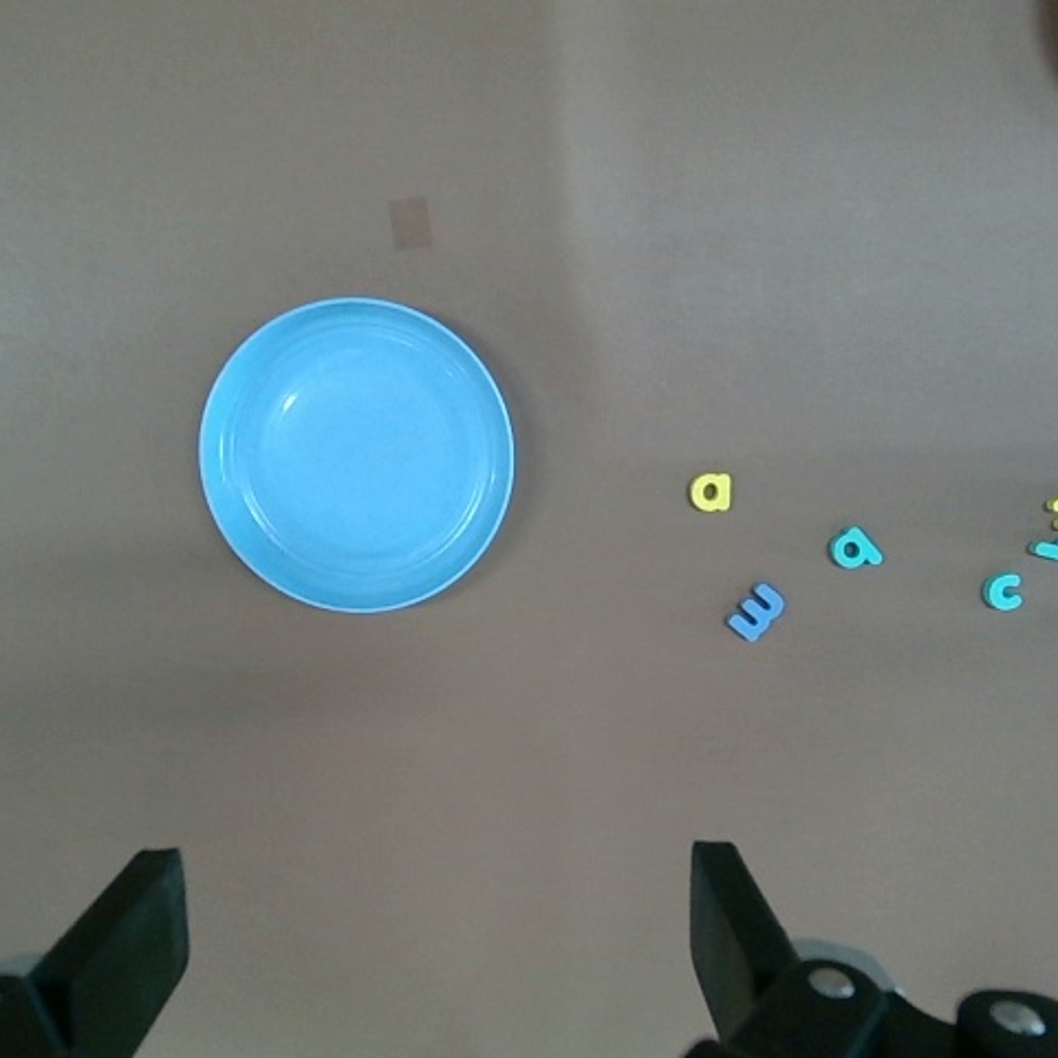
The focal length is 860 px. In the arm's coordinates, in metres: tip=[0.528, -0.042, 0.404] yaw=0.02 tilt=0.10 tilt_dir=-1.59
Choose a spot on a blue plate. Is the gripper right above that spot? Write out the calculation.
Blue plate: at (353, 428)
Spot straight below the gripper: (482, 518)
Gap right in the image ≈ -0.082 m
Gap up in the image ≈ 0.059 m
Image right, in the arm's axes = (cos(yaw), sin(yaw)) = (cos(0.02), sin(0.02)) = (1.000, 0.020)
Image up, in the arm's axes = (-sin(yaw), cos(yaw)) = (-0.020, 1.000)
Move = gap right × image right + gap up × image up = -0.082 × (1.000, 0.020) + 0.059 × (-0.020, 1.000) = (-0.083, 0.057) m
New position = tip + move = (0.528, -0.042) + (-0.083, 0.057) = (0.445, 0.015) m
Distance to move = √((-0.083)² + 0.057²) = 0.101 m
Lined up (within 0.02 m)? 0.101 ≥ 0.02, so no
